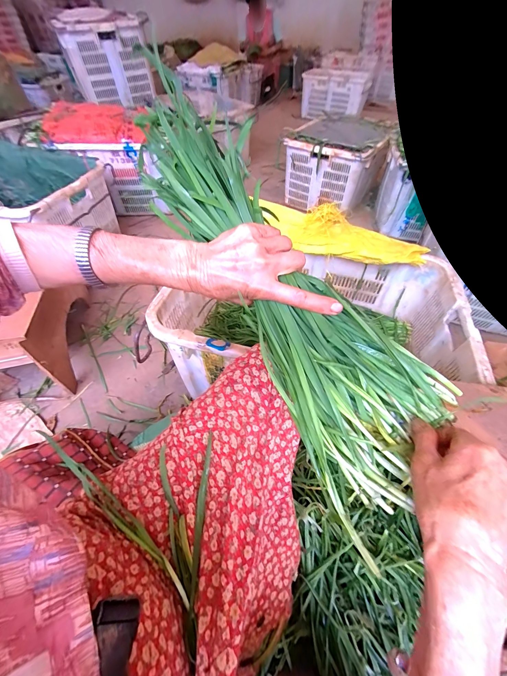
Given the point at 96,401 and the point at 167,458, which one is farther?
the point at 96,401

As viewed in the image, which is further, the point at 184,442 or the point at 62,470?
the point at 62,470

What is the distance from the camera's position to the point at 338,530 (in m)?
0.493

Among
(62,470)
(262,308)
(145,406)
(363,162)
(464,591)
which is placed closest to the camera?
(464,591)

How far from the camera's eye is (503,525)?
0.606 ft

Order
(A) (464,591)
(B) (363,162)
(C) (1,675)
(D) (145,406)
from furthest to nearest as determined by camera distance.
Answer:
(B) (363,162)
(D) (145,406)
(A) (464,591)
(C) (1,675)

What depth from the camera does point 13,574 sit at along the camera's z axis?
0.589 feet

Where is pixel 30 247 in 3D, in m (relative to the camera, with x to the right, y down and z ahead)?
(-0.221, -0.089, 0.267)

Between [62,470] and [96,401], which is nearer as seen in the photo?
[62,470]

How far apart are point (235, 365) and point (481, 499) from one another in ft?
1.003

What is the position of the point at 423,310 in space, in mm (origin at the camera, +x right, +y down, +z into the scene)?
(493, -80, 779)

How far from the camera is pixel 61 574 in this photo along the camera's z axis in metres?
0.206

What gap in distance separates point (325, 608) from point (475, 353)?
0.532m

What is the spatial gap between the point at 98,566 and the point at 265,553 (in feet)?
0.816

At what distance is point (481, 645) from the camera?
0.497 feet

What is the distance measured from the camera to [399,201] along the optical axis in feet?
4.246

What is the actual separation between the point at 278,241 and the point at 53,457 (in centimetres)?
57.2

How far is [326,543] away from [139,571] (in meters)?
0.333

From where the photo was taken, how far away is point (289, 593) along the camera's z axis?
16.92 inches

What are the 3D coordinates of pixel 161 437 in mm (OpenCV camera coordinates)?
(-136, 147, 398)

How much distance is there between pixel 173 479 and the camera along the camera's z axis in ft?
1.201

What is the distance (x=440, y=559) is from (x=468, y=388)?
0.385 metres

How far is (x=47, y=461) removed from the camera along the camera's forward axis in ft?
1.655
